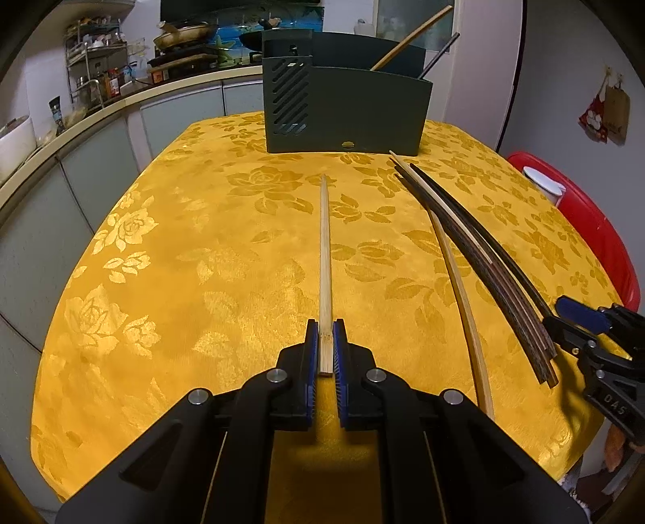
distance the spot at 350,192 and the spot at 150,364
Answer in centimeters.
Approximately 21.3 centimeters.
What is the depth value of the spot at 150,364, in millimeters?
Depth: 108 millimeters.
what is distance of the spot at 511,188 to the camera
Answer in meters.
Looks like 0.287 meters.
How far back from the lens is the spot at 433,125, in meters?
Roughly 0.470 meters.
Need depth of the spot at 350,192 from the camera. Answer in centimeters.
Roughly 22.7 centimeters from the viewpoint.
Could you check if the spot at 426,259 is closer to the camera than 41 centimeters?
yes
